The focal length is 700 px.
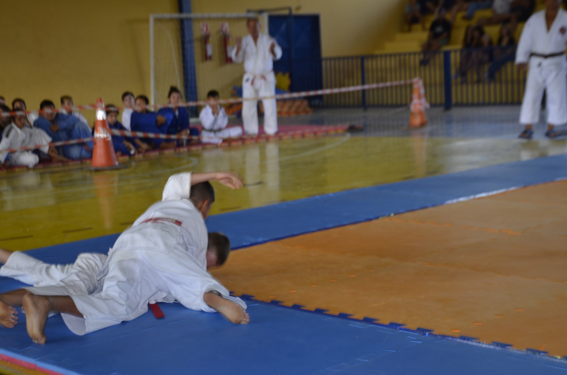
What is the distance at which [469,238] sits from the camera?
4.06 m

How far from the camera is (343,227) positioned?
451 centimetres

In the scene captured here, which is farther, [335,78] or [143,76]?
[335,78]

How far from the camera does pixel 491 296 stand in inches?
119

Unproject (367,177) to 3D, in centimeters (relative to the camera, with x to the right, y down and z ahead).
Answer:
(79, -10, 667)

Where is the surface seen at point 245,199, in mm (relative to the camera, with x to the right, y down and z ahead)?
(-317, 96, 5797)

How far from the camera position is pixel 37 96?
12990 millimetres

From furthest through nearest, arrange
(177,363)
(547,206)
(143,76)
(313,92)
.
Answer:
(143,76)
(313,92)
(547,206)
(177,363)

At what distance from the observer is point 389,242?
13.3 feet

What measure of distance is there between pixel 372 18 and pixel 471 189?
14706 millimetres

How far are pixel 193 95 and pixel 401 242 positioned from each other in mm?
12073

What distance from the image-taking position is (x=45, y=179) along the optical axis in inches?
302

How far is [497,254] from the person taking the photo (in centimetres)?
369

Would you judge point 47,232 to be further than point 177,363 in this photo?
Yes

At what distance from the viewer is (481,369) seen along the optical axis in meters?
2.27

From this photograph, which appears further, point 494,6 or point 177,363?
point 494,6

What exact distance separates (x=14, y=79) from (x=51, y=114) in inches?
158

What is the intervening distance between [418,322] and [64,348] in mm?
1351

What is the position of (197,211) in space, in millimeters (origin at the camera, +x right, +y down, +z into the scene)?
(-400, 112, 3250)

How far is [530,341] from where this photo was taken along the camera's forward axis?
250 centimetres

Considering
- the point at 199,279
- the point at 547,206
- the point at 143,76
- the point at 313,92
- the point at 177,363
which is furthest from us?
the point at 143,76

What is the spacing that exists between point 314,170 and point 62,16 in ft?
26.6

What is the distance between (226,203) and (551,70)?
505 cm
